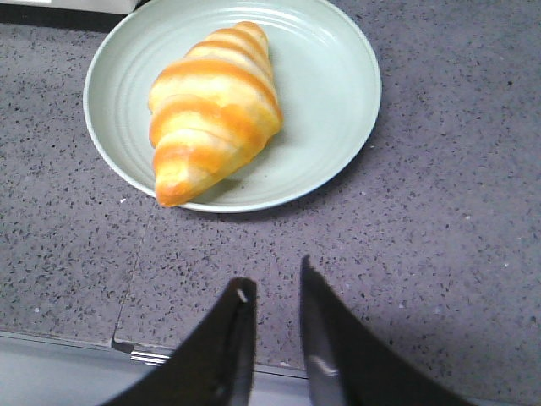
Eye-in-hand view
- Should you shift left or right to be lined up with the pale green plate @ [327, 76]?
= right
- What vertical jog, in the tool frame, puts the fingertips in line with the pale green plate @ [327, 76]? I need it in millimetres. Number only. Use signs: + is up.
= 43
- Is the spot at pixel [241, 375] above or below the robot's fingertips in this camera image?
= below
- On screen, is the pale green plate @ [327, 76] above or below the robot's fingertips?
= above
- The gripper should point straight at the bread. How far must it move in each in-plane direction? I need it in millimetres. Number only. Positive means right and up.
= [-34, 34]
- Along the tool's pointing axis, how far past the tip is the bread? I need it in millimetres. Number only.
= 138
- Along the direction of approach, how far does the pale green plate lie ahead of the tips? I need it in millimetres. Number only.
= 224
